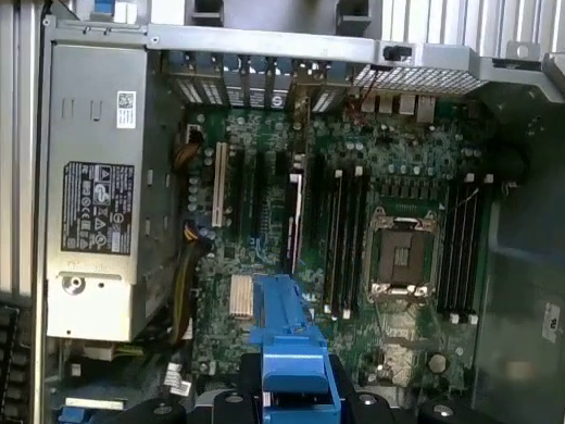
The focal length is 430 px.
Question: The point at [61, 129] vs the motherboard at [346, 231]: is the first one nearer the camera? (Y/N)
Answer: Y.

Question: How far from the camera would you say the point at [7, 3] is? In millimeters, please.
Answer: 449 mm.

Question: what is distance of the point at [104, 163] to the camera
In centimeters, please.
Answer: 29.7 cm.

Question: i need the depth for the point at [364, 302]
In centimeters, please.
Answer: 46.3 cm.

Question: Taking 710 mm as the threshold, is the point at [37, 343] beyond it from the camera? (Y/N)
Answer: N.

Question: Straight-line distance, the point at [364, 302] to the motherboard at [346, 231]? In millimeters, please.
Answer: 82 mm.

